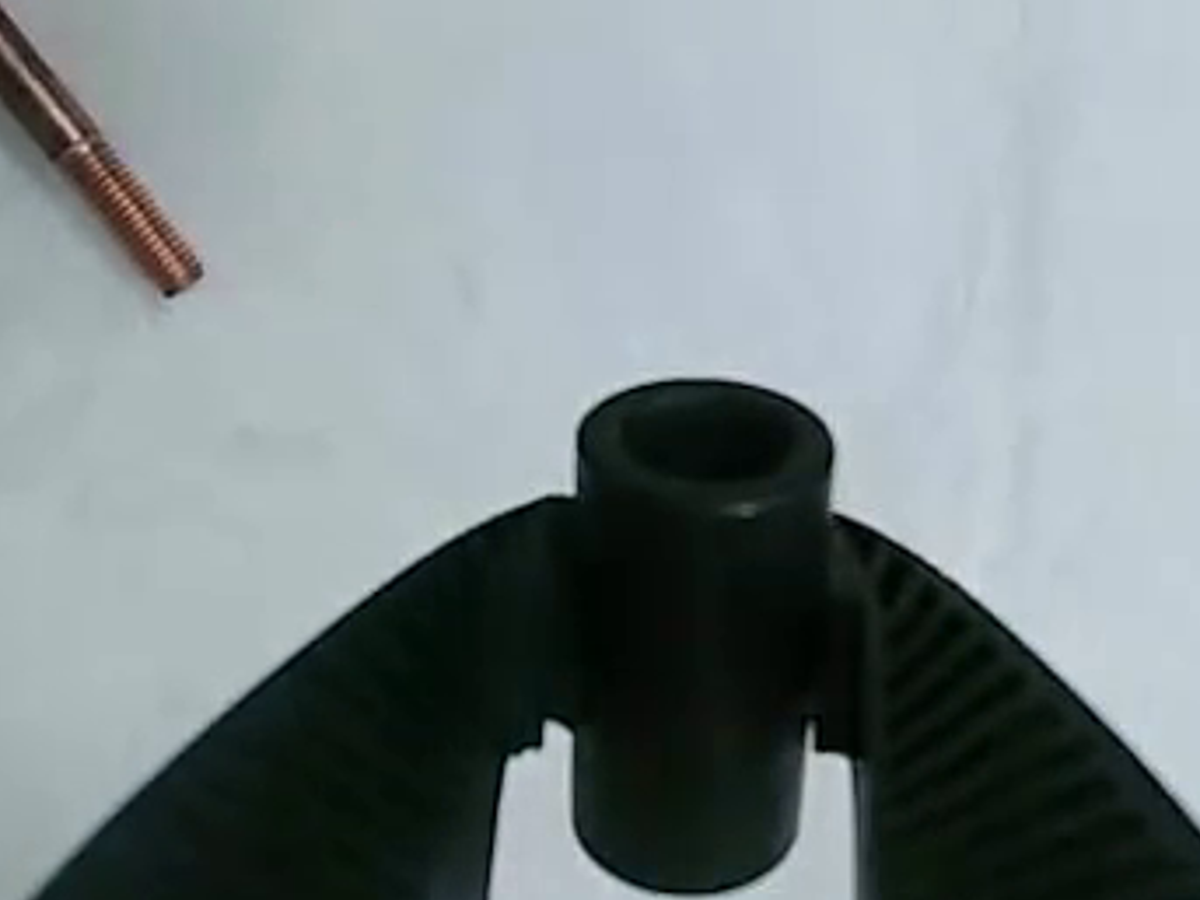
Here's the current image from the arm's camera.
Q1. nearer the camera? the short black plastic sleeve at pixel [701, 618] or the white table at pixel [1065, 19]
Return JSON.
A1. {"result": "short black plastic sleeve"}

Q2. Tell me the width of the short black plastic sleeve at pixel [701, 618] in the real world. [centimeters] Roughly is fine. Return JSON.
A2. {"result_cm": 2}

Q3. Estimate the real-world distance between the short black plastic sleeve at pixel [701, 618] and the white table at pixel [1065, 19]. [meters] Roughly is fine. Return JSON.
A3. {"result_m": 0.19}

